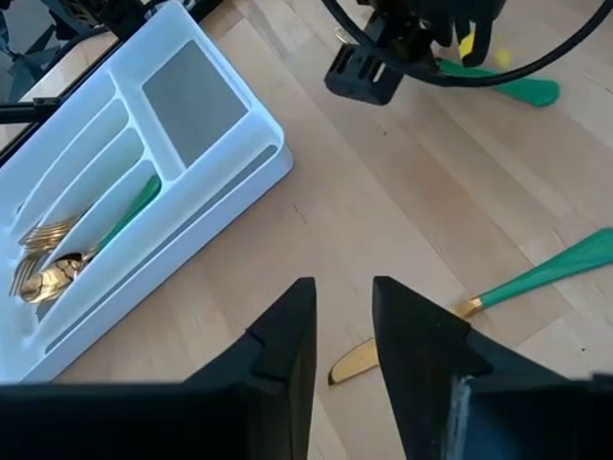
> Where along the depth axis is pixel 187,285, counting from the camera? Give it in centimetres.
42.1 cm.
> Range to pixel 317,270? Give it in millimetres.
364 mm.
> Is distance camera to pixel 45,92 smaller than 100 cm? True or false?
True.
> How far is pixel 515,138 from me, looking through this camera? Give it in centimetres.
32.6 cm.
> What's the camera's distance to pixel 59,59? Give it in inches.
27.2 in.
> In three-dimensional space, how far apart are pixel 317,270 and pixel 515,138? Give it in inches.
7.5 in.
